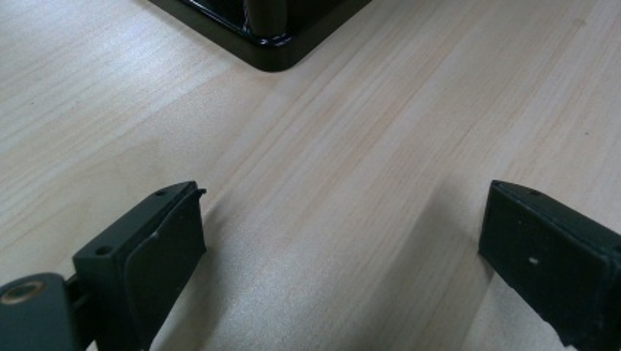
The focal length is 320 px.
Measured from the camera, point (571, 277) is 6.1 centimeters away.
From the lens, point (13, 185) is about 10.9 centimeters away.
Point (431, 35) appears at a camera distance of 14.6 centimeters.
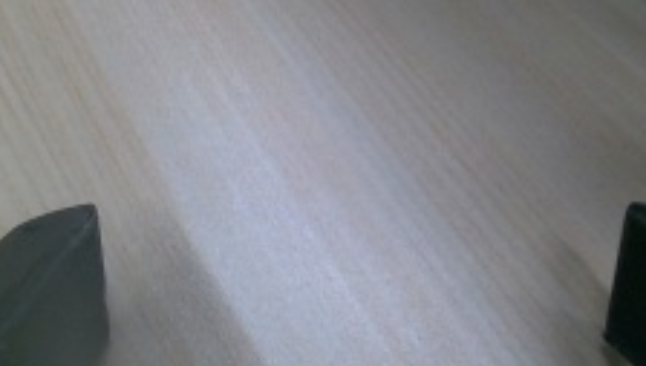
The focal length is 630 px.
Measured from the camera, point (252, 157) is 11.7 centimeters away.
From the lens, point (532, 134) is about 12.0 centimeters away.
Point (229, 278) appears at a camera distance of 10.4 centimeters.
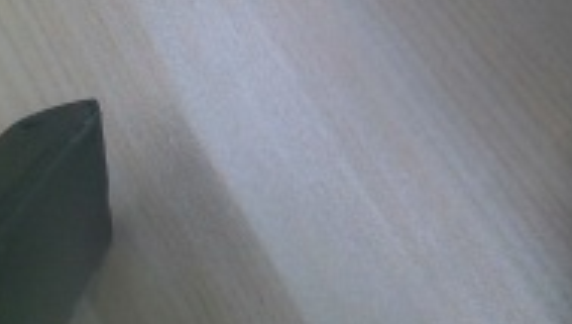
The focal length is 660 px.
Measured from the camera, point (52, 71) is 11.6 centimeters away.
From the lens, point (71, 155) is about 7.7 centimeters away.
Point (401, 128) appears at a camera distance of 10.8 centimeters.
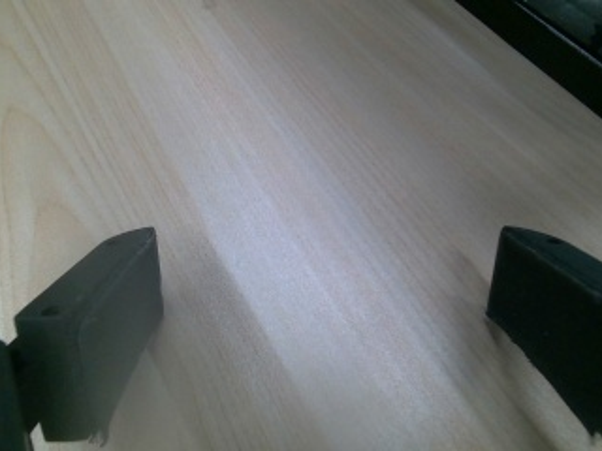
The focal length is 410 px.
Measured from the camera, point (356, 106) is 13.4 centimeters away.
From the lens, point (362, 173) is about 12.1 centimeters away.
Point (320, 235) appears at a camera distance of 11.1 centimeters.
